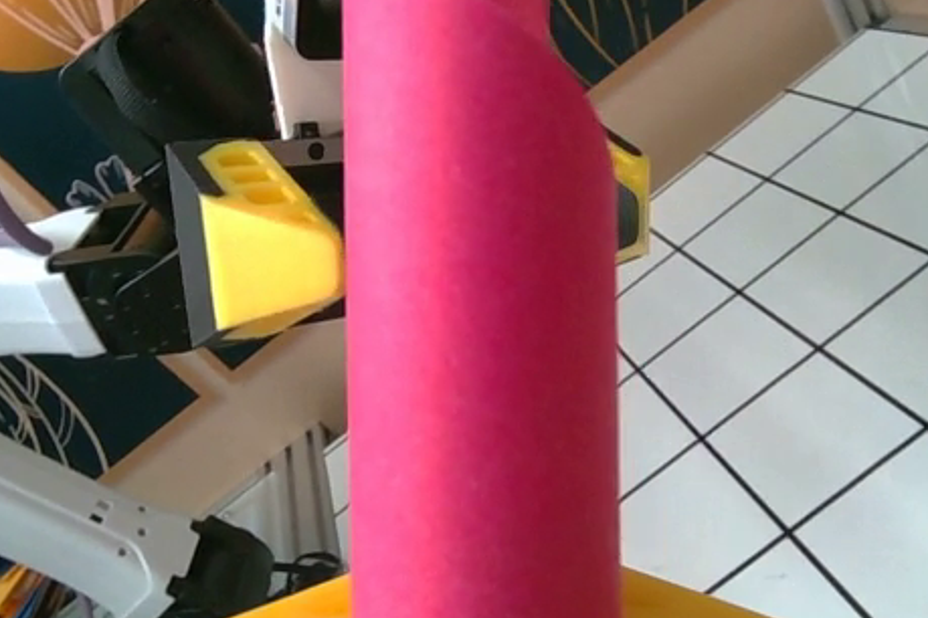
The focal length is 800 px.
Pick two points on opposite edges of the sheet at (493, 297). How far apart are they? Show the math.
Real span ≈ 1.9 cm
Edge pixels: (347, 300), (616, 296)
Span in the image = √((616 − 347)² + (300 − 296)²) = 269 px
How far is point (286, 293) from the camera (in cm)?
19.7
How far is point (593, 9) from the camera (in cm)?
77.7
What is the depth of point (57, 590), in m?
0.90
